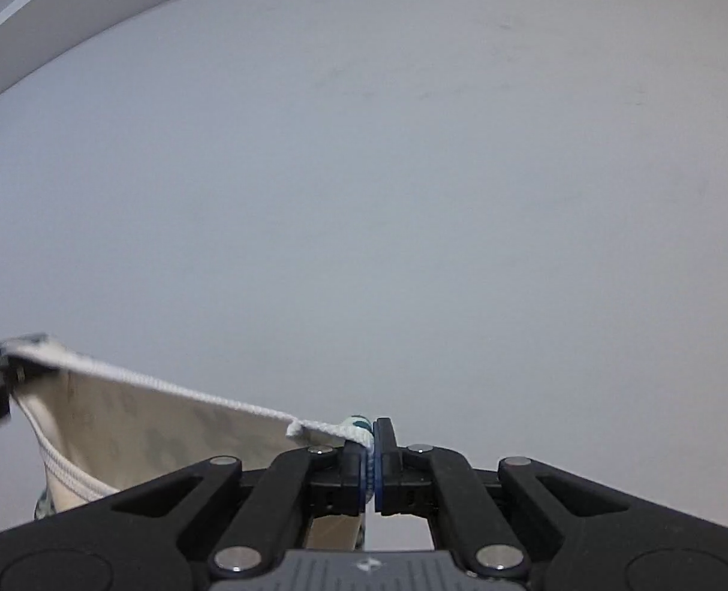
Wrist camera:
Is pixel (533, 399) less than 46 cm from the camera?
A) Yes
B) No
B) No
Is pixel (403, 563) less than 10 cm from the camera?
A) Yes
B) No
A) Yes
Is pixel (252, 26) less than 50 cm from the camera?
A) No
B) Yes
A) No
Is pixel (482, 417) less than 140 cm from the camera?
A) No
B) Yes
B) Yes
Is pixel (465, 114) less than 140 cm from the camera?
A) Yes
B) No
A) Yes
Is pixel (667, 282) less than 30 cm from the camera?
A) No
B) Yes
A) No
